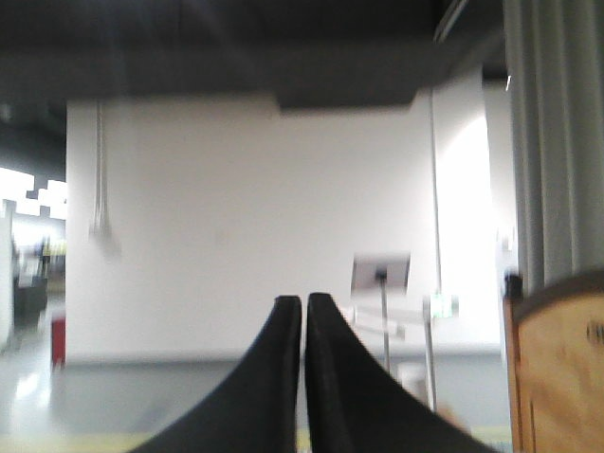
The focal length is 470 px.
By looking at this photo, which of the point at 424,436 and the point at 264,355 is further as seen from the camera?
the point at 264,355

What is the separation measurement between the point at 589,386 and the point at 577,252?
0.406m

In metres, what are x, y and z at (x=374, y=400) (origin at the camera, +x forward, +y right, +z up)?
(0.072, 0.011, -0.027)

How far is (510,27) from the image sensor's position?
1.629 metres

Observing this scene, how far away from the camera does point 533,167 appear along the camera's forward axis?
151.3 cm

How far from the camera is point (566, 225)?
4.620 feet

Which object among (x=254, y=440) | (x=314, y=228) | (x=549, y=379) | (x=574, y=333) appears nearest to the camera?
(x=254, y=440)

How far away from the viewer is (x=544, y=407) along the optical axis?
1.348 m

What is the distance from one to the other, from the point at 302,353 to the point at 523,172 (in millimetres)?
1636

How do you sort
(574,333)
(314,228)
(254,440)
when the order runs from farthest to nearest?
(314,228)
(574,333)
(254,440)

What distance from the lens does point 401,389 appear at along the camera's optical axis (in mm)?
74

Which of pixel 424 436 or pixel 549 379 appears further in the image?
pixel 549 379

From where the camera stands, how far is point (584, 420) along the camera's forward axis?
3.658ft

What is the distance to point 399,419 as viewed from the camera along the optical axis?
67 millimetres

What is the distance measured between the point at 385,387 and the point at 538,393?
1.538 meters

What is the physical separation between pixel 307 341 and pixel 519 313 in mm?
1493

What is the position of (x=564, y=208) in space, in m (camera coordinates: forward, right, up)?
(1.409, 0.787, 0.053)

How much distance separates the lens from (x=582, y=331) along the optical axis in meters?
1.085

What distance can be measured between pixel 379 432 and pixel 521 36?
180.8 cm

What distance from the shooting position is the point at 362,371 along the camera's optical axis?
8.1cm

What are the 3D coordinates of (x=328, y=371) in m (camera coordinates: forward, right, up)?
(0.082, 0.005, -0.025)

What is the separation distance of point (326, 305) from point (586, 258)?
1.443m
